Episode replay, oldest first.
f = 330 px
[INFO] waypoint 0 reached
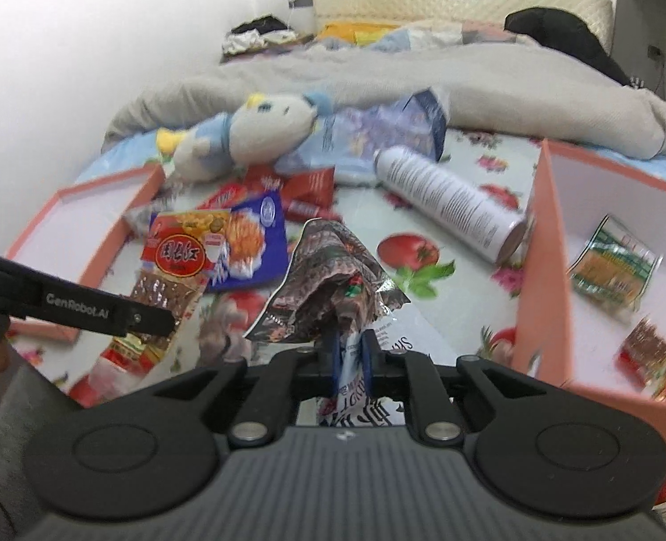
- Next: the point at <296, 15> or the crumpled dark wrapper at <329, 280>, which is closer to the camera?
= crumpled dark wrapper at <329, 280>
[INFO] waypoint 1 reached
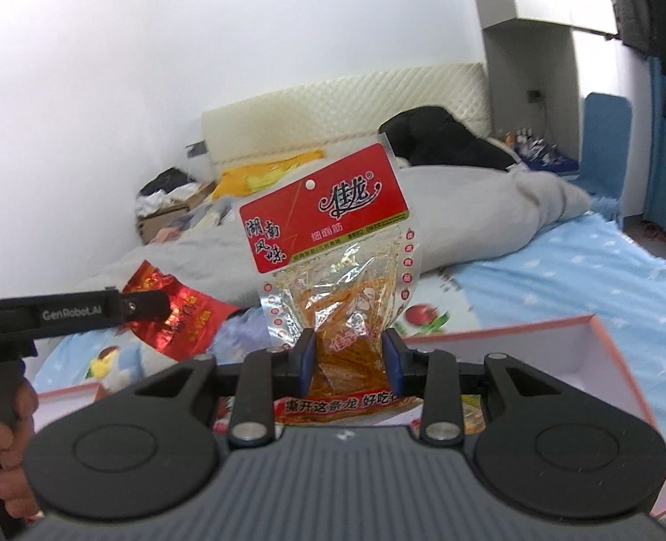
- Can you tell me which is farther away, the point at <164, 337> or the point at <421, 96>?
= point at <421, 96>
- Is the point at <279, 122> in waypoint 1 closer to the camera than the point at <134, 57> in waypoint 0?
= No
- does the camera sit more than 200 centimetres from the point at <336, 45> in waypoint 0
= No
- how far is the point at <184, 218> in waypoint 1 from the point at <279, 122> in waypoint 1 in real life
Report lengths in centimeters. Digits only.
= 87.4
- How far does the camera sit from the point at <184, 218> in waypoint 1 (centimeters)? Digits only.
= 139.5
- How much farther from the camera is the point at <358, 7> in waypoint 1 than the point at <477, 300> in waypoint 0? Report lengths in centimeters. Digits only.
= 123.8
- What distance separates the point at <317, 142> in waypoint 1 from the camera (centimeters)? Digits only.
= 188.6
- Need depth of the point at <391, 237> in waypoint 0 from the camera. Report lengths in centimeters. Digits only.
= 37.0
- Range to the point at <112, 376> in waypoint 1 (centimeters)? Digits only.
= 50.2
